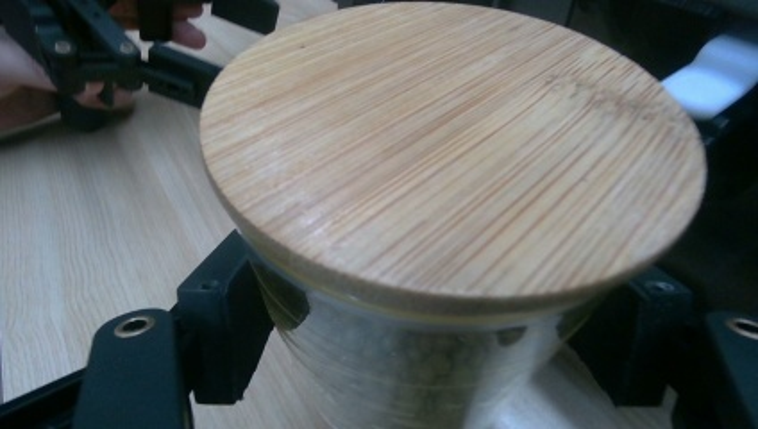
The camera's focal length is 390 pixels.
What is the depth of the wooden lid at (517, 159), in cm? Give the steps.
True size ≈ 7.1 cm
Edge pixels: (206, 159), (703, 159)
Size in pixels = 703 − 206 = 497 px
Depth = focal length × true size / size in pixels = 390 × 7.1 / 497 = 5.6 cm
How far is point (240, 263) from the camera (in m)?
0.074
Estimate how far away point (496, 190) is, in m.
0.051
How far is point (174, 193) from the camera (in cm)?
21.5
